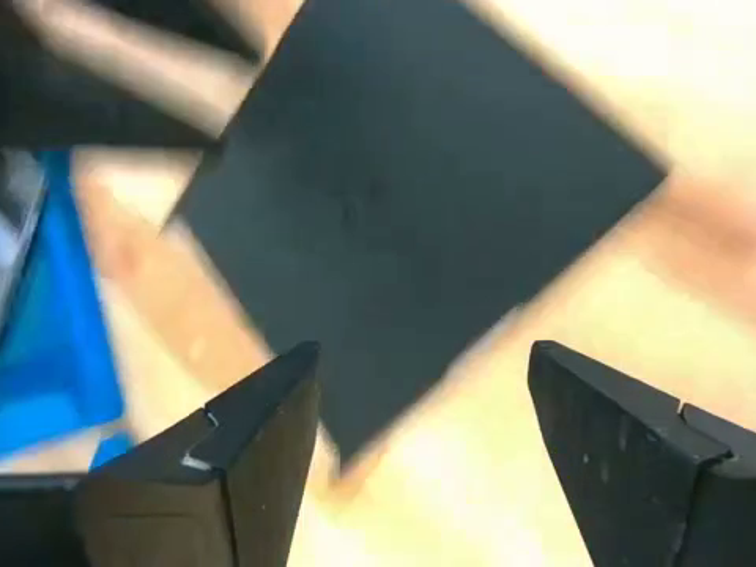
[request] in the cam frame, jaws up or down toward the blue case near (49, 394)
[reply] Camera frame says down.
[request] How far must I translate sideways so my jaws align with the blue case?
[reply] Approximately 7.3 inches to the left.
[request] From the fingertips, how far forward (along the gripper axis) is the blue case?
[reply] About 5.0 inches, forward only.
